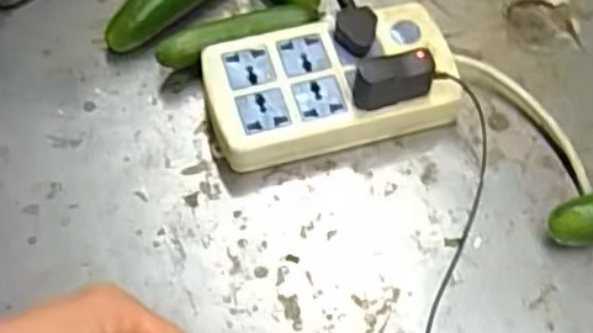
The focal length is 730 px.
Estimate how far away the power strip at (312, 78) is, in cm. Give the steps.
Endpoints: (207, 117), (455, 59)
Actual size ≈ 19.3 cm
Apparent size = √((455 - 207)² + (117 - 59)²) = 255 px
Depth = focal length · actual size / apparent size = 730 · 19.3 / 255 = 55.3 cm
